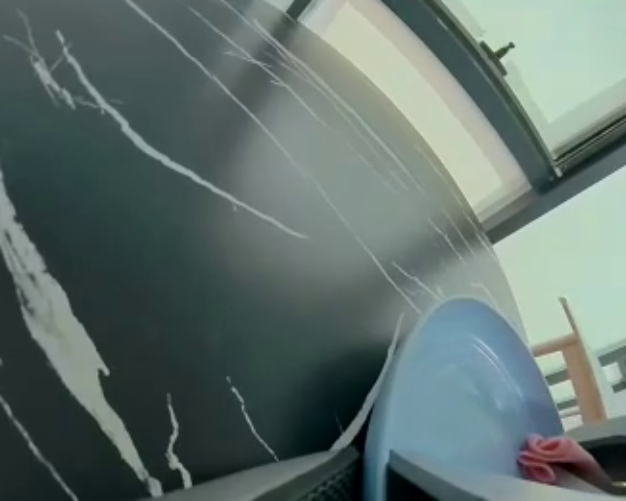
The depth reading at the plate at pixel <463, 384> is 14.6 cm.
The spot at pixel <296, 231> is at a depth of 16.0 cm.
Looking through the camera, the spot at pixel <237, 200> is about 14.6 cm away.
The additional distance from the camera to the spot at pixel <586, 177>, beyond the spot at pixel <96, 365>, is 63.3 cm.
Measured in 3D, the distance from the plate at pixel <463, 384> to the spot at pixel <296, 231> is 13.4 cm.
